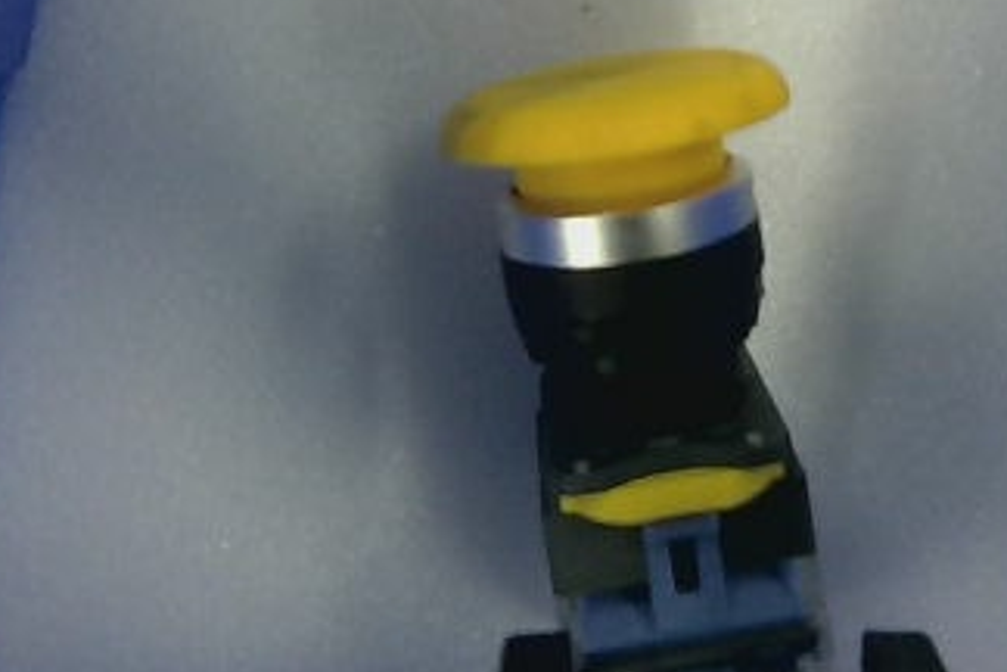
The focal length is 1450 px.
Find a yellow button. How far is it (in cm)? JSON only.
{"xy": [598, 135], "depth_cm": 14.9}
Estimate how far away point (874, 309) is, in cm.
18.8
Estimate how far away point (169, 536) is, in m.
0.190
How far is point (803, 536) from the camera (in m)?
0.156
